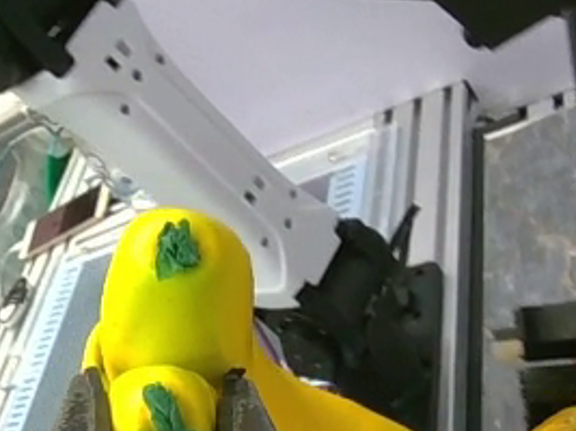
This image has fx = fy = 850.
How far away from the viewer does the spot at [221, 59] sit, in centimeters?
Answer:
About 81.0cm.
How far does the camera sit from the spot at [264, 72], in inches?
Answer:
About 32.2in.
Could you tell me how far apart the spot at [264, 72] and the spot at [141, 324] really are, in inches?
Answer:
About 27.8in.
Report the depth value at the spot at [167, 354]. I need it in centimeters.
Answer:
About 12.9cm.
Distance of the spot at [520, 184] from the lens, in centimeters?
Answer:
About 67.1cm.
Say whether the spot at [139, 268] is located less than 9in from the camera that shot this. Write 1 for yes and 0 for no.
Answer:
1
